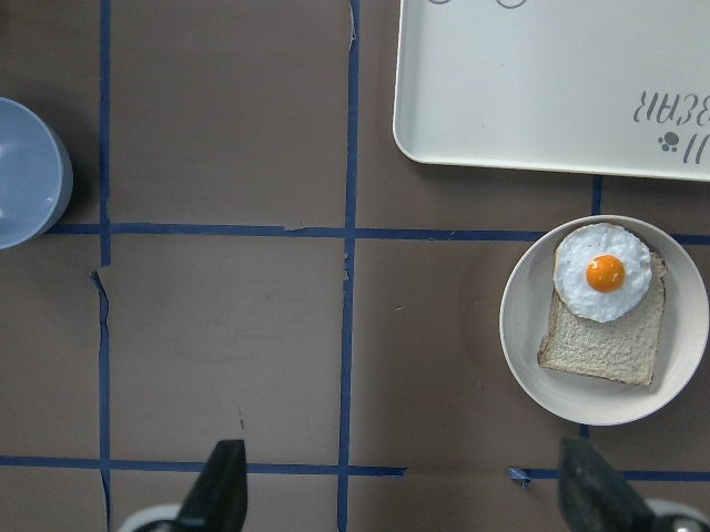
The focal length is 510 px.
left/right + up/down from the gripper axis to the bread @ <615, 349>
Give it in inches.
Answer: right: 9.2 and down: 2.2
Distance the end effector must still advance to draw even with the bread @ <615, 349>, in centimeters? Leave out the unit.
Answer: 32.9
